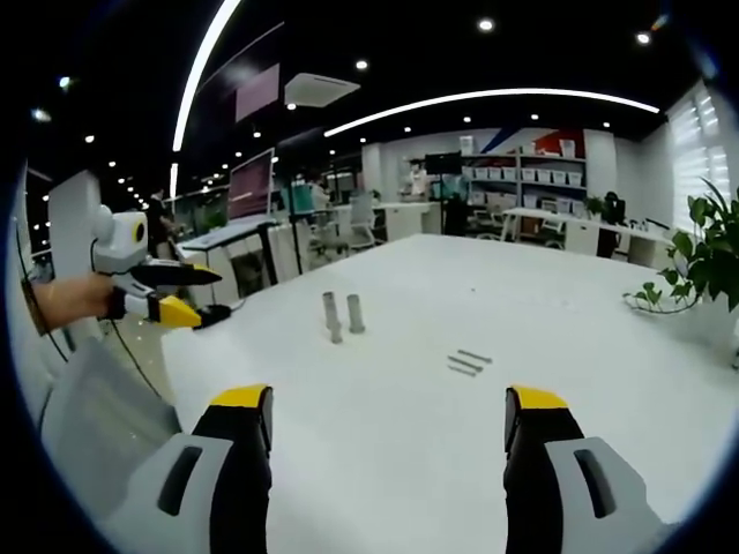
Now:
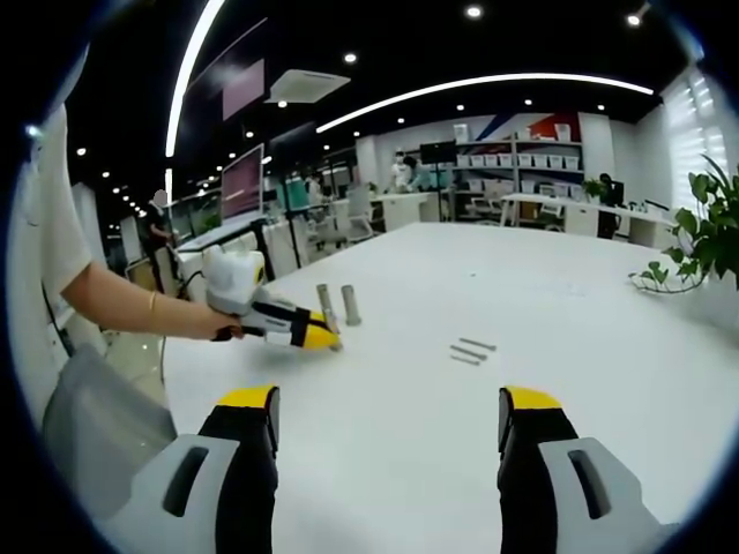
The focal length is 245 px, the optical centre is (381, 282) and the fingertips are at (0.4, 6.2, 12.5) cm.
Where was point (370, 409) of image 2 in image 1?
[370, 412]
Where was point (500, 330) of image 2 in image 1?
[496, 343]
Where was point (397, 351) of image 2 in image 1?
[398, 359]
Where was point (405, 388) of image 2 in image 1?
[405, 394]
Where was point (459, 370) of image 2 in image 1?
[456, 380]
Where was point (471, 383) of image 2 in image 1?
[467, 392]
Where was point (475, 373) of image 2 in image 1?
[471, 384]
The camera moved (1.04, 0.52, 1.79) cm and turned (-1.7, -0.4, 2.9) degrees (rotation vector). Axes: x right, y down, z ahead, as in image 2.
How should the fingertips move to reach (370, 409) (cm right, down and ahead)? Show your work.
In image 1: (370, 412)
Lens distortion: too large to triangulate
Depth by eye: about 22.9 cm
Right of the camera: about -1.2 cm
Down from the camera: about 13.1 cm
Offset = (right, down, depth) - fingertips = (-1.2, 13.1, 22.9) - (0.4, 6.2, 12.5) = (-1.6, 6.9, 10.4) cm
Between the fingers? no
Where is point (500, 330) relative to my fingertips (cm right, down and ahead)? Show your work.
In image 1: (496, 343)
Lens distortion: small
Corrected for the turn = (496, 343) rotated by (1.7, 0.4, -2.9) degrees = (500, 330)
Disparity in x = 500 - 500 = 0 px, too small to triangulate
Depth by eye: about 31.9 cm
Right of the camera: about 17.1 cm
Down from the camera: about 7.0 cm
Offset = (right, down, depth) - fingertips = (17.1, 7.0, 31.9) - (0.4, 6.2, 12.5) = (16.7, 0.8, 19.4) cm
Between the fingers? no
